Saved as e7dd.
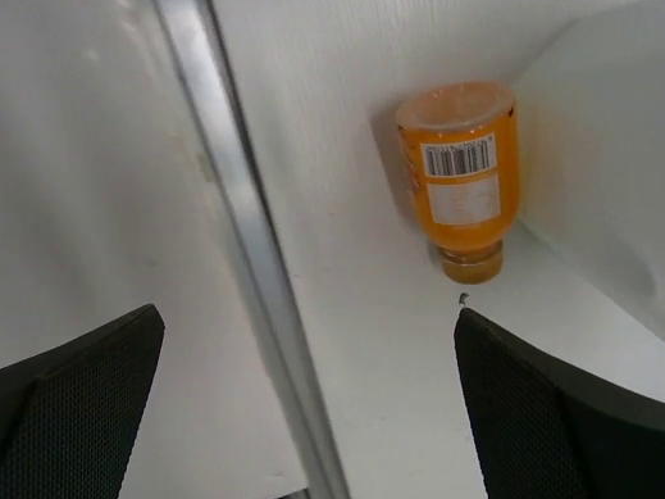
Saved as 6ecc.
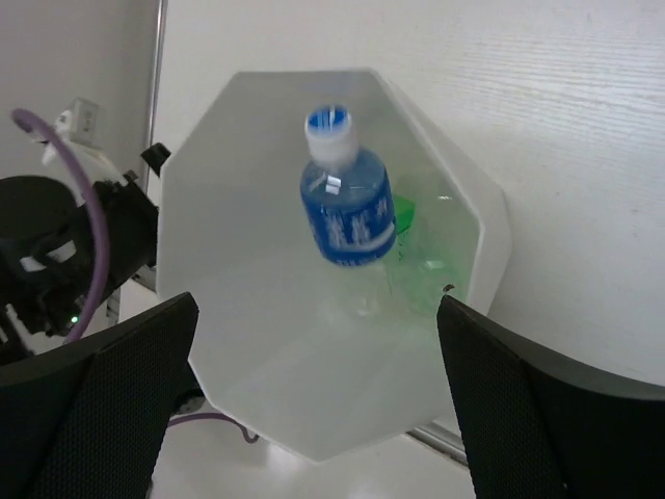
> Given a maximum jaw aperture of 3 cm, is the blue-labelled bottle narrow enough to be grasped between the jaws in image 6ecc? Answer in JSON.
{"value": false}
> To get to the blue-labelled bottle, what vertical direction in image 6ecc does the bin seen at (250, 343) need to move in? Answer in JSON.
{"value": "up"}
